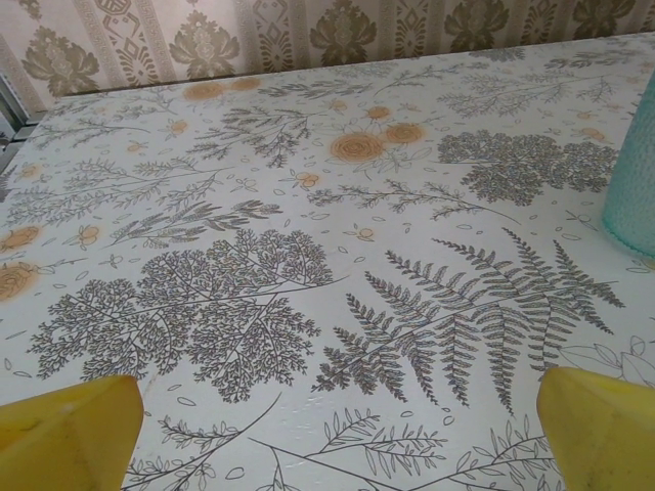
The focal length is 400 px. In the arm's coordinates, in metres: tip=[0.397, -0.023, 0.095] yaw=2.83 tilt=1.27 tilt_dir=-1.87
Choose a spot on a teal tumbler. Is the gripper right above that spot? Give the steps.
Teal tumbler: pixel (637, 174)
Spot straight below the gripper: (349, 489)
Error right in the picture ≈ 0.146 m
Error up in the picture ≈ 0.117 m
Picture right, in the arm's axes = (cos(yaw), sin(yaw)) = (cos(2.83), sin(2.83)) = (-0.952, 0.307)
Picture up, in the arm's axes = (-sin(yaw), cos(yaw)) = (-0.307, -0.952)
Move = error right × picture right + error up × picture up = 0.146 × (-0.952, 0.307) + 0.117 × (-0.307, -0.952) = (-0.175, -0.067) m
New position = tip + move = (0.397, -0.023) + (-0.175, -0.067) = (0.222, -0.090) m
Distance to move = √((-0.175)² + (-0.067)²) = 0.187 m
Lined up (within 0.02 m)? 0.187 ≥ 0.02, so no
